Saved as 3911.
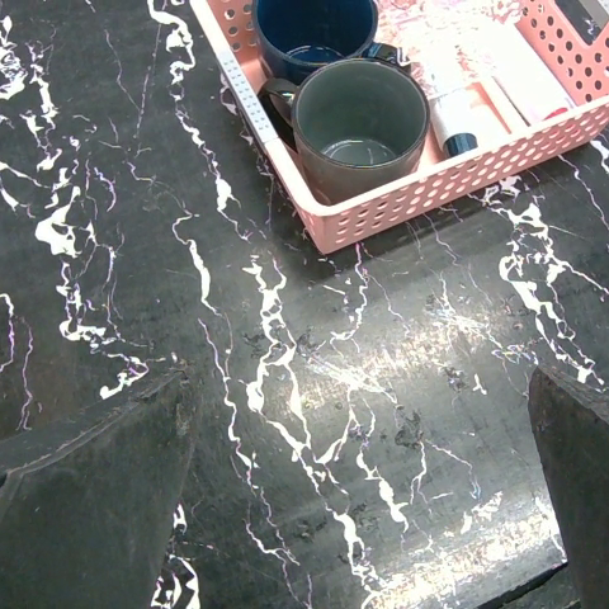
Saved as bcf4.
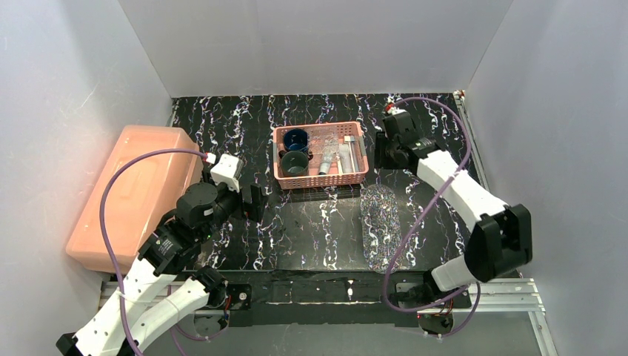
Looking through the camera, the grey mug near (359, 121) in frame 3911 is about 0.411 meters away.
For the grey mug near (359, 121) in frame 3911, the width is 0.094 meters.
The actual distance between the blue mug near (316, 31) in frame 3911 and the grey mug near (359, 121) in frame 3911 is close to 0.094 meters.
